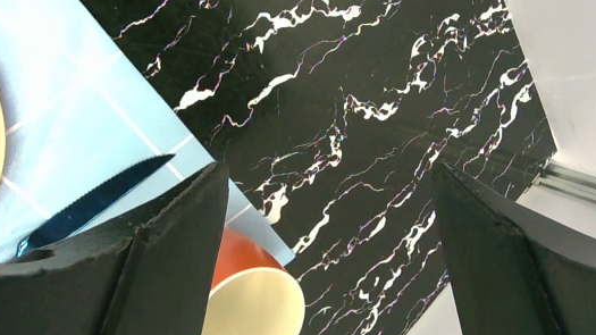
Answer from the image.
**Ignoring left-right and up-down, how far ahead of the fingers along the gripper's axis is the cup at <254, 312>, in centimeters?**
2.1

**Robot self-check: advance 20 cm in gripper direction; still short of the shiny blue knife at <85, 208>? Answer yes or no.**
No

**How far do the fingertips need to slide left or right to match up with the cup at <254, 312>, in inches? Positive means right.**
-2.3

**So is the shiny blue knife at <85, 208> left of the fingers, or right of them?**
left

